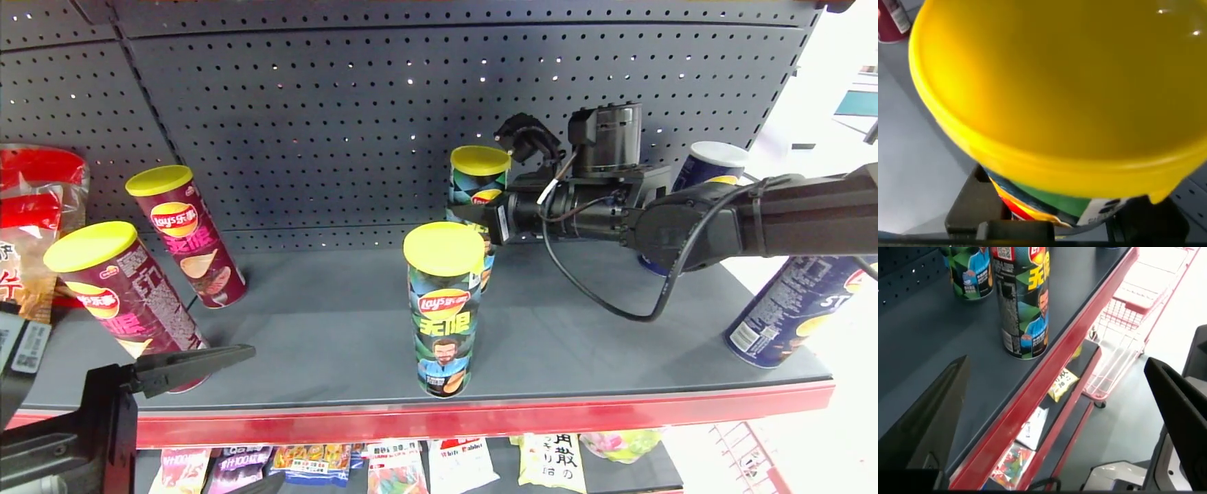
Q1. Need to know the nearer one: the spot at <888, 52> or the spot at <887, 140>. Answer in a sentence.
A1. Looking at the spot at <888, 52> and the spot at <887, 140>, the camera sits closer to the spot at <887, 140>.

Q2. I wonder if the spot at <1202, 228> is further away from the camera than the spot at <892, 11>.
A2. no

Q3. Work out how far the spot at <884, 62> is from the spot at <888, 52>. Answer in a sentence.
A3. The spot at <888, 52> lies at a distance from the spot at <884, 62> of about 0.9 inches.

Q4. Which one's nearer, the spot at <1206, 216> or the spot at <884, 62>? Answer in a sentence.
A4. Between the spot at <1206, 216> and the spot at <884, 62>, the one closer to the camera is the spot at <1206, 216>.

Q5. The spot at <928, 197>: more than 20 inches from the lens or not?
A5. no

